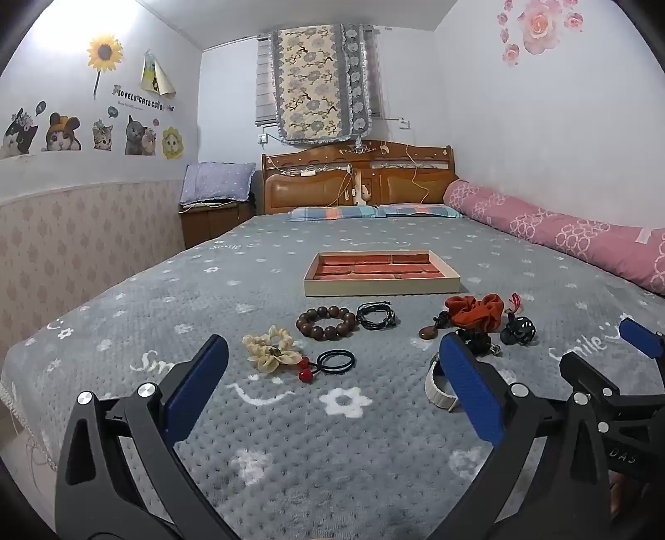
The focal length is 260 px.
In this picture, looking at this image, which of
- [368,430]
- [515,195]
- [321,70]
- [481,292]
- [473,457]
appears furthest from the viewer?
[321,70]

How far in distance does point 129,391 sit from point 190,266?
0.606 m

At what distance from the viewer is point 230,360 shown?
30.4 centimetres

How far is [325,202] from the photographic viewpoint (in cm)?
212.2

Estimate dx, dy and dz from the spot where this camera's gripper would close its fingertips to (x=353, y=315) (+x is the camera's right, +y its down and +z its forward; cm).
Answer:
(3.4, 4.7, 28.4)

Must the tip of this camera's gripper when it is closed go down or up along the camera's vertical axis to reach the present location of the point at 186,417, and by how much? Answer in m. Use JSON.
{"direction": "down", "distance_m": 0.017}

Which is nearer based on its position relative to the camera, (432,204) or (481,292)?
(481,292)

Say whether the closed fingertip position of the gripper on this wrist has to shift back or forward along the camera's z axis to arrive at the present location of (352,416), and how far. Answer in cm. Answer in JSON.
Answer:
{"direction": "forward", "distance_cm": 8.7}

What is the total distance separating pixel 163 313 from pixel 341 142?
2.131 metres

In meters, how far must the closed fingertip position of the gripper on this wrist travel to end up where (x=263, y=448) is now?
0.146

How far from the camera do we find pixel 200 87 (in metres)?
1.994

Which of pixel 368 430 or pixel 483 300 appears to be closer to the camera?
pixel 368 430

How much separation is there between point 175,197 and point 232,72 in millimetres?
1462

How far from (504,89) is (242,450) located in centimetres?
203.0

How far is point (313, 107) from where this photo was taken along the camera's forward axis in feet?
6.604

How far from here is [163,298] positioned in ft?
1.602

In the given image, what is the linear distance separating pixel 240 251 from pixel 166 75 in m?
1.992

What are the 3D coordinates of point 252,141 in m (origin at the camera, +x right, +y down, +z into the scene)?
(-0.772, -1.180, 2.183)

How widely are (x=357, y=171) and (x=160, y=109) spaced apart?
6.031 ft

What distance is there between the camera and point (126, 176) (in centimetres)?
124.5

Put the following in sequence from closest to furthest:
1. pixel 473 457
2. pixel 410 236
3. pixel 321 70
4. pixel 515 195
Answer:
pixel 473 457
pixel 410 236
pixel 515 195
pixel 321 70

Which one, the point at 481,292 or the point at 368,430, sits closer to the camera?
the point at 368,430

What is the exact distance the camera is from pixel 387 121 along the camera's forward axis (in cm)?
209.0

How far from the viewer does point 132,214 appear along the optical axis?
1.353 meters

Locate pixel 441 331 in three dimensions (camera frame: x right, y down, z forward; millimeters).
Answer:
(171, 105, 370)

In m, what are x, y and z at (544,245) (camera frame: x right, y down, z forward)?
(0.940, -0.085, 0.854)

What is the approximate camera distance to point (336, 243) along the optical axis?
1.019 m
